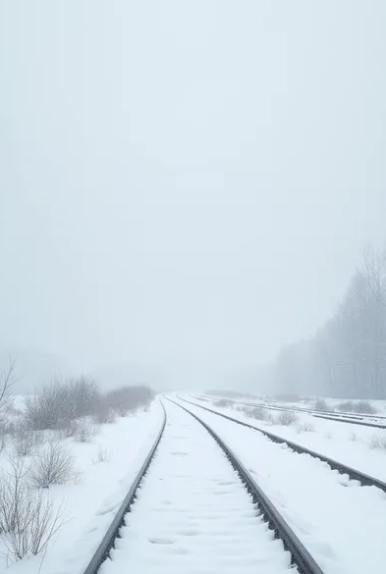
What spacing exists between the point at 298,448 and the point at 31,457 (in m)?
6.51

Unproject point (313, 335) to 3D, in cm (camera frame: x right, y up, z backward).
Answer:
(2154, -860, -6823)

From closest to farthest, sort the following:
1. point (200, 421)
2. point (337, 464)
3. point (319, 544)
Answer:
point (319, 544), point (337, 464), point (200, 421)

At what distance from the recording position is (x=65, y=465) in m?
7.03

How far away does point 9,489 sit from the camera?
457 cm

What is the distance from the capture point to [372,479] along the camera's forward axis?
6.48 metres

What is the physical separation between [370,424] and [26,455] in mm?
11807

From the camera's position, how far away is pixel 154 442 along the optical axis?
11.1m

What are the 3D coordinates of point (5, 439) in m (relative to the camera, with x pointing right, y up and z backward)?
(-4.96, -4.03, -10.07)

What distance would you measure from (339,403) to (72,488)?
2844cm

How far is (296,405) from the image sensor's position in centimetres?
3022

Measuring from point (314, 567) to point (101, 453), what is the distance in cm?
717

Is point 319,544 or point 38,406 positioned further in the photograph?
point 38,406

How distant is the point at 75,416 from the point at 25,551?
12.1 metres

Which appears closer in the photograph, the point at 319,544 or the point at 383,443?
the point at 319,544

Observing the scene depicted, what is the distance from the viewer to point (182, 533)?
4.50 m

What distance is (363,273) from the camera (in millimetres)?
37801

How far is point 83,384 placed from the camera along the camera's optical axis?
1909 cm

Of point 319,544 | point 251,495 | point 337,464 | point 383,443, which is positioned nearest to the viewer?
point 319,544

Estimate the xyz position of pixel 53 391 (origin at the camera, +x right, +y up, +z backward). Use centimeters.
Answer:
(-529, -399, -1444)

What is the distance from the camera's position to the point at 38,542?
160 inches

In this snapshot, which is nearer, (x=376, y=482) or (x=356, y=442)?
(x=376, y=482)

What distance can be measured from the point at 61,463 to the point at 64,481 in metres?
0.31
